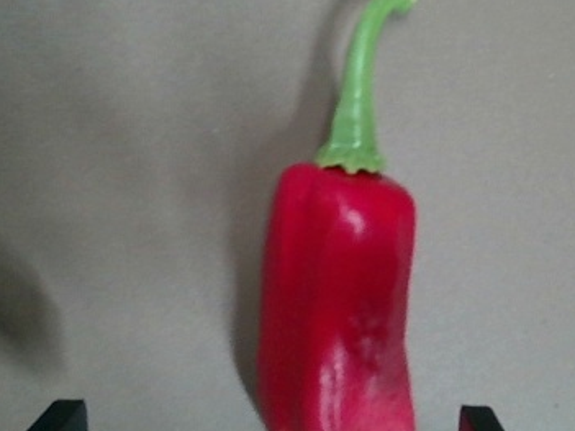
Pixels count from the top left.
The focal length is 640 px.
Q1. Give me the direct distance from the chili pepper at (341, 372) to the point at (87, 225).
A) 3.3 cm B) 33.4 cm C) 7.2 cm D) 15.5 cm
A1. C)

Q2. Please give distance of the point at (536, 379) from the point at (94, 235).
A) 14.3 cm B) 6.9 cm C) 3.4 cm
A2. A)

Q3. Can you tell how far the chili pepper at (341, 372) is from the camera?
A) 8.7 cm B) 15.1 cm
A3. B)

